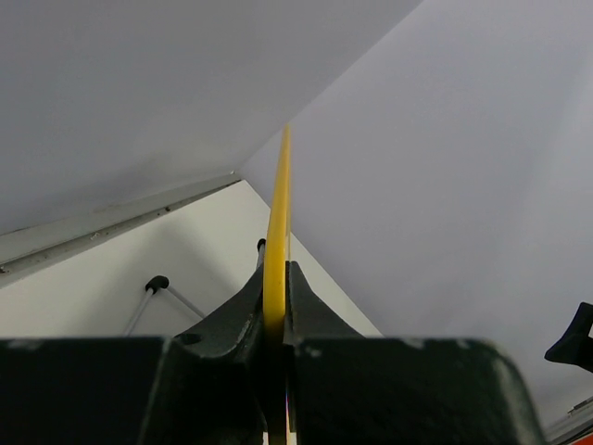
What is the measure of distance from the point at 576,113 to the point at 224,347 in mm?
996

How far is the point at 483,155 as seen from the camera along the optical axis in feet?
2.71

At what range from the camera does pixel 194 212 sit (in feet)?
1.67

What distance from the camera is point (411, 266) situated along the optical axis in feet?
2.95

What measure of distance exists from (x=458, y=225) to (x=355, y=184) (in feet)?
0.87

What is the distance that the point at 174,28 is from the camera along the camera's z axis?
0.23 meters

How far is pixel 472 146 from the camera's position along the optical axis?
32.44 inches

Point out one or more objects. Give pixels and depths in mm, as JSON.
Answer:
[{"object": "rubber-tipped easel leg", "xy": [156, 283], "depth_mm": 335}]

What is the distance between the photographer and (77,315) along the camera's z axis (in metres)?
0.25

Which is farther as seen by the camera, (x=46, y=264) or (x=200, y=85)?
(x=200, y=85)

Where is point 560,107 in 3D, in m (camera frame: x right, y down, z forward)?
(0.582, -0.262, 0.789)

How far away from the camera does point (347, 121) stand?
32.84 inches

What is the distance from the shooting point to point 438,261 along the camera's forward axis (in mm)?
892

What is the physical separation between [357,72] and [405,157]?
0.22m

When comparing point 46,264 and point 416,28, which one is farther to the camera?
point 416,28

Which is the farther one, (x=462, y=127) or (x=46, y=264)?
(x=462, y=127)

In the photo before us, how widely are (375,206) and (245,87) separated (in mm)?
540

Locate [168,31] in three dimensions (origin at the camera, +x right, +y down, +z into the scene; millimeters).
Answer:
(-78, -120, 223)
